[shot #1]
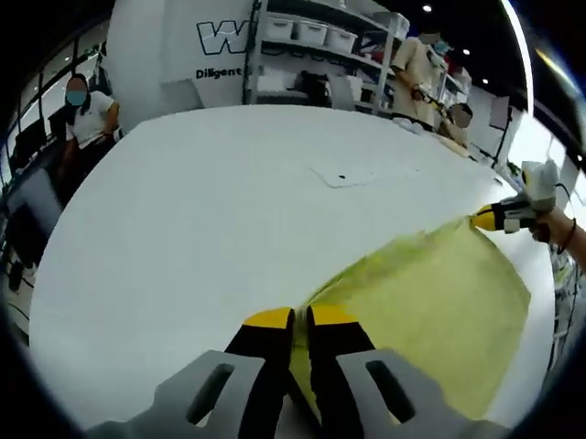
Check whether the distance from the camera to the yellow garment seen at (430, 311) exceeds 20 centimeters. No
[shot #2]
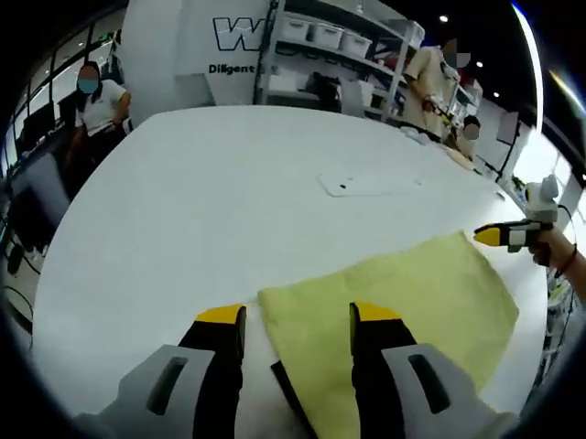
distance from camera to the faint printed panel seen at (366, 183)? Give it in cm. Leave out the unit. 32.1
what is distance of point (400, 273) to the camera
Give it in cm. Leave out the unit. 18.2
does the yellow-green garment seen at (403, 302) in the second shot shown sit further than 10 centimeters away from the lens Yes
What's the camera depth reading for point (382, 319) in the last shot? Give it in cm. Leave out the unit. 8.3
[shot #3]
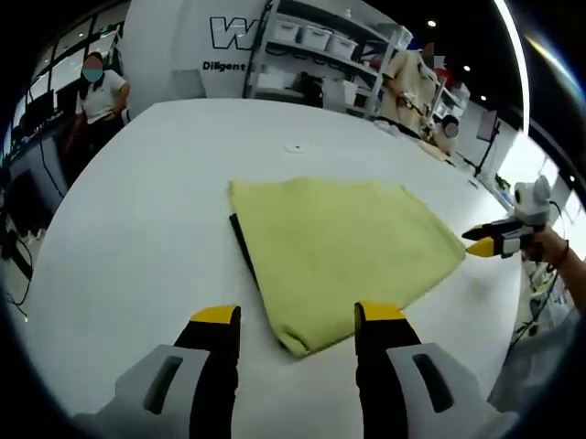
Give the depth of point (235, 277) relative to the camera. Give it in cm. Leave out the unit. 16.2
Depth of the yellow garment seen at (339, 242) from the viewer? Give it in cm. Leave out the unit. 21.2
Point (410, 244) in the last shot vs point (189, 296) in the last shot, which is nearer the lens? point (189, 296) in the last shot
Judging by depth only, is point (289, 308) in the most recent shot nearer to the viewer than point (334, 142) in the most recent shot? Yes
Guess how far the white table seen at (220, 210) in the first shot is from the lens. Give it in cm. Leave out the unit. 19.2
